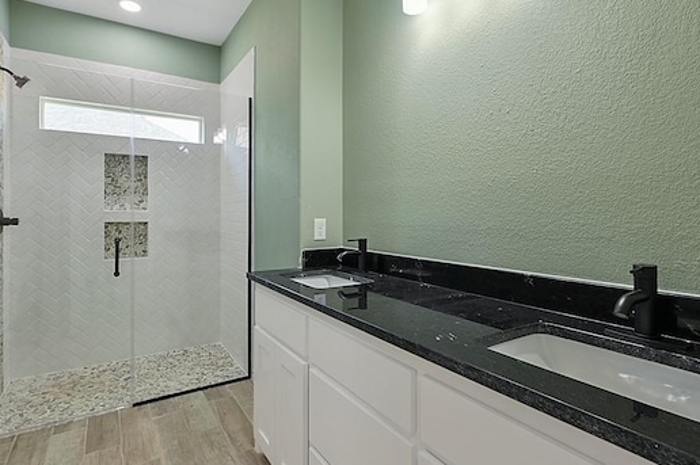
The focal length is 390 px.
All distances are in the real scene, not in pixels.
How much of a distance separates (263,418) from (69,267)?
2.09 m

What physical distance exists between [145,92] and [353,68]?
1.88m

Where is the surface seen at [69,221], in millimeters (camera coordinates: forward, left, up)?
(2804, 2093, 83)

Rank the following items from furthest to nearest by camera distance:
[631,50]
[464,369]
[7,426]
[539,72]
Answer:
[7,426] → [539,72] → [631,50] → [464,369]

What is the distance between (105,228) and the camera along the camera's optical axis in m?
2.92

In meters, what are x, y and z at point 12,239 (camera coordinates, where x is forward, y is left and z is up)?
(2.60, 2.34, -0.05)

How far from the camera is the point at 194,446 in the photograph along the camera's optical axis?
1946 mm

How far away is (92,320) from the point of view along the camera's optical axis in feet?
9.55

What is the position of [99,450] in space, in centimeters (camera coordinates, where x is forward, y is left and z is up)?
(190, 125, -108)

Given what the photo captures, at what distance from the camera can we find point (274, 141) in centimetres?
237

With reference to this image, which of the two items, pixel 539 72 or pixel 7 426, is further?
pixel 7 426

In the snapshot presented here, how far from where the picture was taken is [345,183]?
218 centimetres

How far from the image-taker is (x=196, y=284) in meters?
3.28

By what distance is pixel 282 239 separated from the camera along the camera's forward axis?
227cm

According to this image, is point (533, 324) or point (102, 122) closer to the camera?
point (533, 324)

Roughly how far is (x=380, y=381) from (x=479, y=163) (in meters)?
0.87

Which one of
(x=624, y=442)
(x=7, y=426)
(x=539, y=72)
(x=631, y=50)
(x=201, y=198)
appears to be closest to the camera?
(x=624, y=442)

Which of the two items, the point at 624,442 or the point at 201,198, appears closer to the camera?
the point at 624,442

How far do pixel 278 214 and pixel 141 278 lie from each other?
4.99ft

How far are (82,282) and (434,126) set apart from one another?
9.25 feet

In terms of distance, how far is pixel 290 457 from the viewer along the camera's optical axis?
4.93 ft

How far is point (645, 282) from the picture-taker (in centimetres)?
94

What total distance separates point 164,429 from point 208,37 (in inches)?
116
